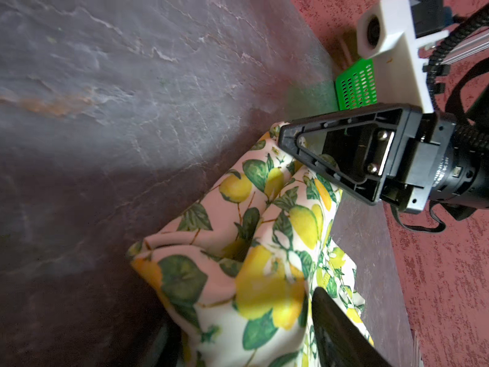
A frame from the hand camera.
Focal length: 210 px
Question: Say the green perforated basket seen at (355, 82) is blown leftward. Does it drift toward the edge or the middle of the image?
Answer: The middle

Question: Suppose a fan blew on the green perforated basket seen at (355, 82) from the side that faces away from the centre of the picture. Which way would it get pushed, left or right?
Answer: Left

